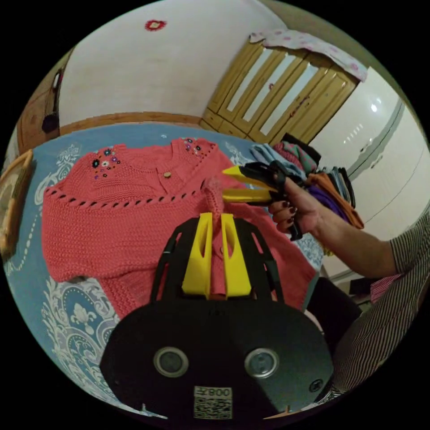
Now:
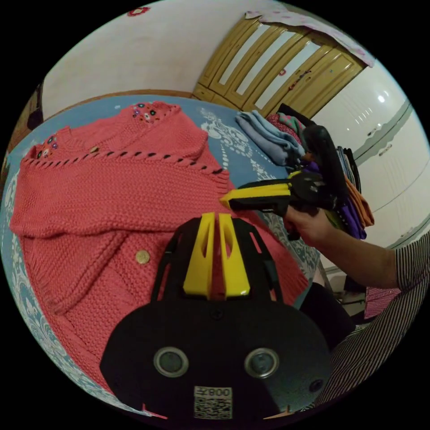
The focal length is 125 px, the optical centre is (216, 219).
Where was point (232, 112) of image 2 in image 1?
[247, 143]
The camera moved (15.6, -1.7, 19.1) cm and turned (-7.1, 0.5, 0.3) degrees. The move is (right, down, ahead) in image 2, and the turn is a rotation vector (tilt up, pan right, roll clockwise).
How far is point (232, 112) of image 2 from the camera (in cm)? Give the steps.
Same point in image 1: (247, 143)
Lens distortion: too large to triangulate
Depth by eye ≈ 84.5 cm
